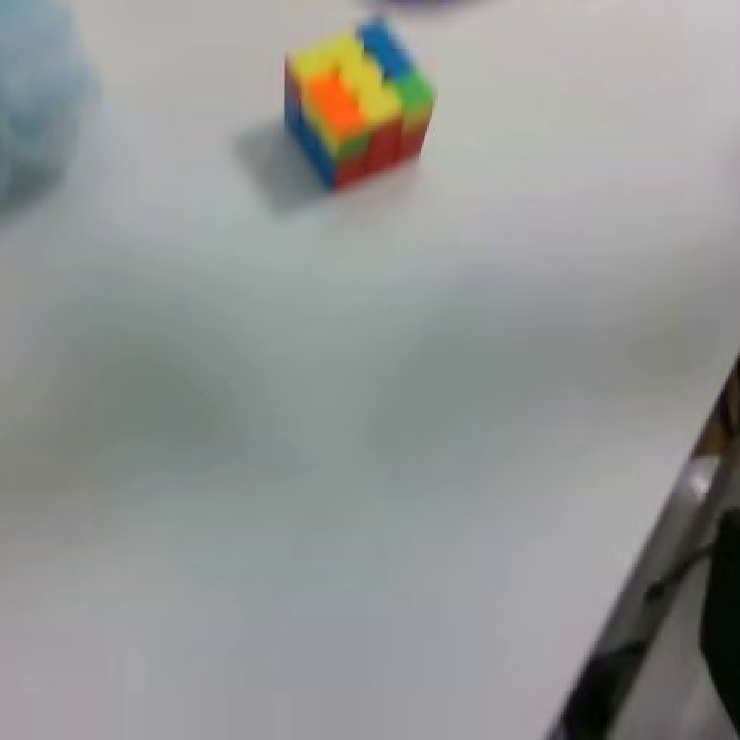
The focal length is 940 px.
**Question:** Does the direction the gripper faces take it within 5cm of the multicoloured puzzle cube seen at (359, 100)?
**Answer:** Yes.

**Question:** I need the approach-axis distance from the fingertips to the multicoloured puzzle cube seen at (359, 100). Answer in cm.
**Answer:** 40.3cm.

